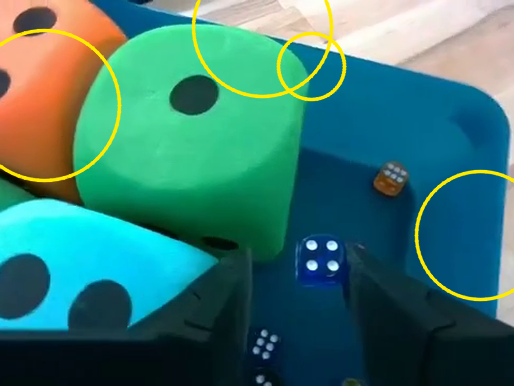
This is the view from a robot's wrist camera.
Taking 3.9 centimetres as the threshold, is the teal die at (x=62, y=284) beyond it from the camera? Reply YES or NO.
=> YES
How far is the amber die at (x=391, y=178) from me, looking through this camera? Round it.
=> 18 centimetres
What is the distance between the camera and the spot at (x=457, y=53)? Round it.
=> 23 centimetres
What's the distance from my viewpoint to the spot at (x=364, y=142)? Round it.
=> 19 centimetres
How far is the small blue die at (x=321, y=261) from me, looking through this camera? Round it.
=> 10 centimetres
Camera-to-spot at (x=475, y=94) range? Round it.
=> 14 centimetres
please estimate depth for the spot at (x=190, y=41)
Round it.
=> 13 centimetres
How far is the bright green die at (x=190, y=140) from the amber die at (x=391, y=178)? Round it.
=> 12 centimetres
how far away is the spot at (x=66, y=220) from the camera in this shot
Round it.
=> 10 centimetres
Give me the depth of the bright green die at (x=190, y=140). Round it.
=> 12 centimetres
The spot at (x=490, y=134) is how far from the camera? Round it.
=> 14 centimetres
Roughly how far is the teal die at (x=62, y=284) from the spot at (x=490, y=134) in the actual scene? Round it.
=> 16 centimetres
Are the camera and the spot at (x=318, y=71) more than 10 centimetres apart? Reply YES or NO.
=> YES
